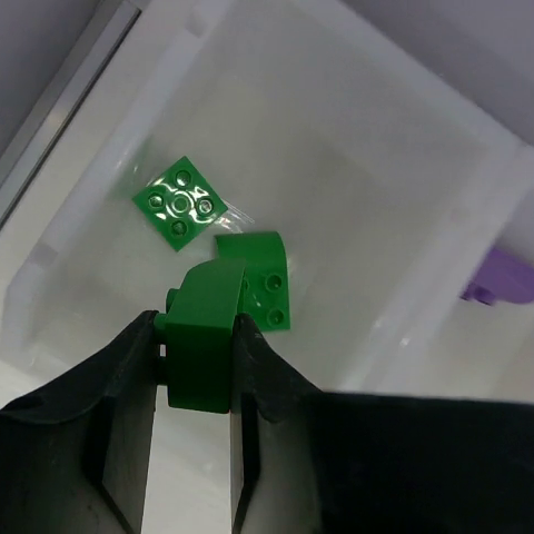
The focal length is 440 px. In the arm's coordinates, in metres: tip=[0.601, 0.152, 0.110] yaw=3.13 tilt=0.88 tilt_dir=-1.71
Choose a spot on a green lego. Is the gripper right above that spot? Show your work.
Green lego: at (179, 200)
Where the gripper would land: (189, 323)
Gap right in the image ≈ 0.001 m
Gap up in the image ≈ 0.052 m
Image right, in the arm's axes = (cos(yaw), sin(yaw)) = (cos(3.13), sin(3.13)) = (-1.000, 0.012)
Image up, in the arm's axes = (-sin(yaw), cos(yaw)) = (-0.012, -1.000)
Move = gap right * image right + gap up * image up = 0.001 * (-1.000, 0.012) + 0.052 * (-0.012, -1.000) = (-0.002, -0.052) m
Goal = tip + move = (0.601, 0.152) + (-0.002, -0.052) = (0.599, 0.100) m
Distance to move = sqrt((-0.002)^2 + (-0.052)^2) = 0.052 m
Lined up (within 0.02 m)? 0.052 >= 0.02, so no
